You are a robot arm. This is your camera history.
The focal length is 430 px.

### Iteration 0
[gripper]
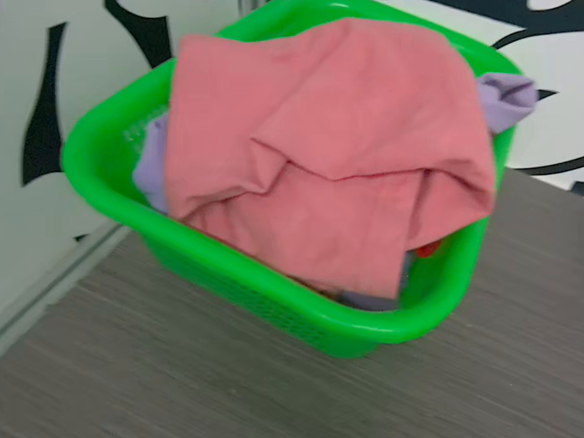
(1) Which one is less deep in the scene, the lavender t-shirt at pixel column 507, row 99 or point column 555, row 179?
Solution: The lavender t-shirt at pixel column 507, row 99
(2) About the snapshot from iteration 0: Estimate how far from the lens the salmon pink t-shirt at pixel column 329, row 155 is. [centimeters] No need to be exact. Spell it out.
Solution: Twenty-seven centimetres
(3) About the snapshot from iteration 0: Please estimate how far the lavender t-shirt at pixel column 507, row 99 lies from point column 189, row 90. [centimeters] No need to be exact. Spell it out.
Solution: Twenty-six centimetres

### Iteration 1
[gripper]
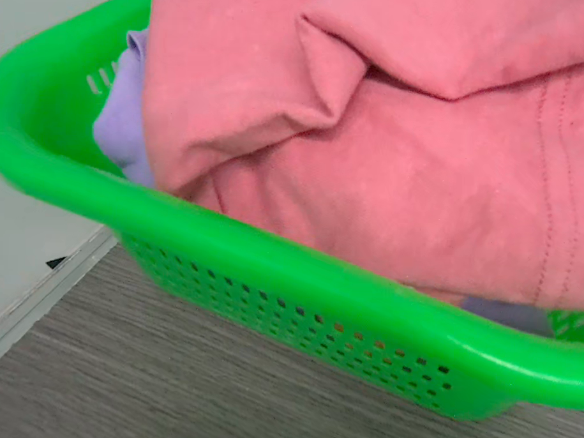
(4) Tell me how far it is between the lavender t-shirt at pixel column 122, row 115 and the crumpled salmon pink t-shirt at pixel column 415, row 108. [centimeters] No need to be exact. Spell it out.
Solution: Ten centimetres
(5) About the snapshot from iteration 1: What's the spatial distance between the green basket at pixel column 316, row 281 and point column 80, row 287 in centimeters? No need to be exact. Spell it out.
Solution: Seventeen centimetres
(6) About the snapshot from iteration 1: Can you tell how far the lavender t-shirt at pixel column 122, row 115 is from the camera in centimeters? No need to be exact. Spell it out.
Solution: Seventeen centimetres
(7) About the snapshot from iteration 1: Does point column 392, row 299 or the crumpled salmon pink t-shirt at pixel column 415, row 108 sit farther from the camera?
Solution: The crumpled salmon pink t-shirt at pixel column 415, row 108
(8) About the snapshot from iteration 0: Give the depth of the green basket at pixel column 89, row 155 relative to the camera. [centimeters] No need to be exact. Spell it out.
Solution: Twenty-nine centimetres
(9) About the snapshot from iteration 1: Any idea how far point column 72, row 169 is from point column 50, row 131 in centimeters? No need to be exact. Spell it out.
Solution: Five centimetres
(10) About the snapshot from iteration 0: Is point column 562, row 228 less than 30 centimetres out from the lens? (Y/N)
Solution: N
